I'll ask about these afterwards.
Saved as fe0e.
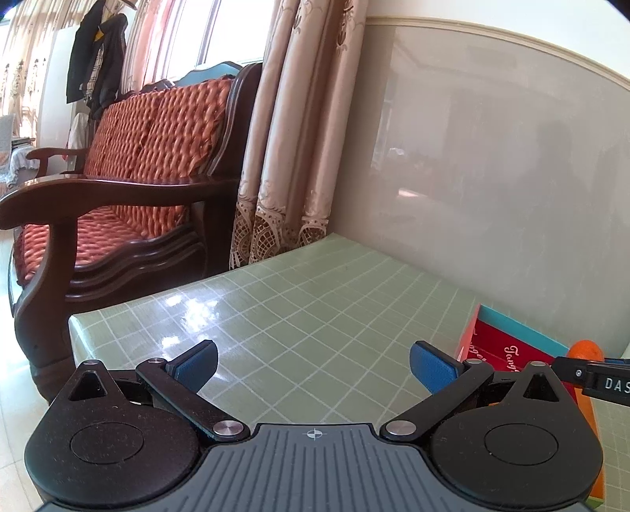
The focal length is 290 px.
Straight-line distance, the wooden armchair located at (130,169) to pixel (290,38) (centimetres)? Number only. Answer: 79.7
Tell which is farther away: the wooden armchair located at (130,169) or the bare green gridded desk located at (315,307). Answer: wooden armchair
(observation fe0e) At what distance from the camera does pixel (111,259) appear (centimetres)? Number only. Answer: 54.3
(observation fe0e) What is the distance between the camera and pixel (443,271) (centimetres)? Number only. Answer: 56.8
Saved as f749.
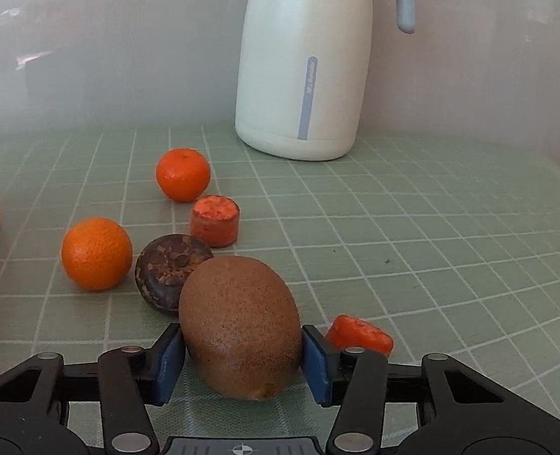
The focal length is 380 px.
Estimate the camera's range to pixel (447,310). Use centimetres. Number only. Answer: 21.1
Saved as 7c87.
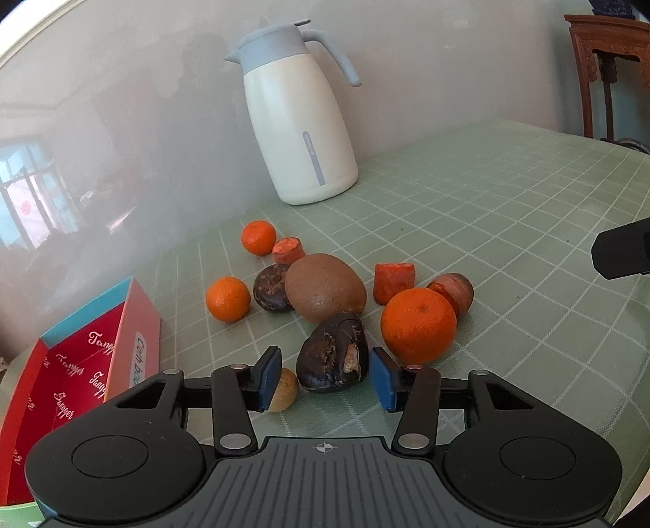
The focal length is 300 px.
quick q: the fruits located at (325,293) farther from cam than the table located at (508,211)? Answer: Nope
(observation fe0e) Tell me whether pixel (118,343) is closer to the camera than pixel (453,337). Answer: Yep
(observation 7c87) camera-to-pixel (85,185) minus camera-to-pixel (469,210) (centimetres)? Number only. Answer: 8.8
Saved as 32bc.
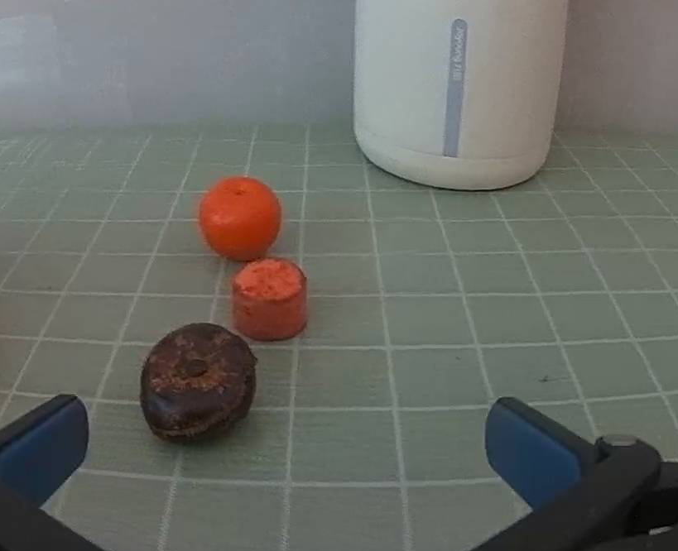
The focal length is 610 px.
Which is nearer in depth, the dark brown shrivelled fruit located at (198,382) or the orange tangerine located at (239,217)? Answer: dark brown shrivelled fruit
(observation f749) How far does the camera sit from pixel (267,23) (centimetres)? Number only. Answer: 30.8
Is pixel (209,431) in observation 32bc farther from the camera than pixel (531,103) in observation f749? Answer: Nope
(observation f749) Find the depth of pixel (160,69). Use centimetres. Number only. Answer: 40.0
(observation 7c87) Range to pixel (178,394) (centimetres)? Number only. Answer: 8.1
